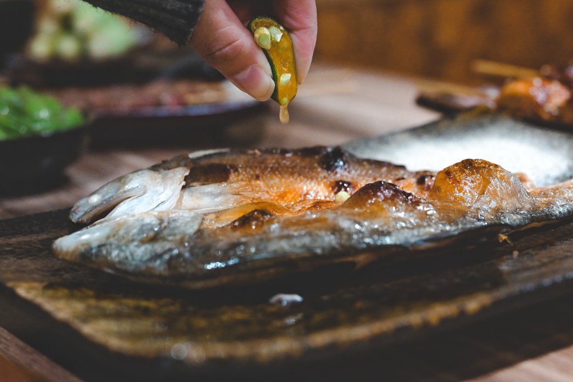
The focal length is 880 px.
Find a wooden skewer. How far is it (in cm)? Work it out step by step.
Location: (502, 69)
Edge pixels: (471, 65), (539, 74)
Size in the image = sqrt((539 - 471)**2 + (74 - 65)**2) = 69 px
Physical size ~ 5.0 cm
Distance = focal length * physical size / size in the image = 880 * 5.0 / 69 = 63.8 cm
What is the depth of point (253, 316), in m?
0.25
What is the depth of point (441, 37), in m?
0.79
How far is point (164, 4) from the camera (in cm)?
27.6
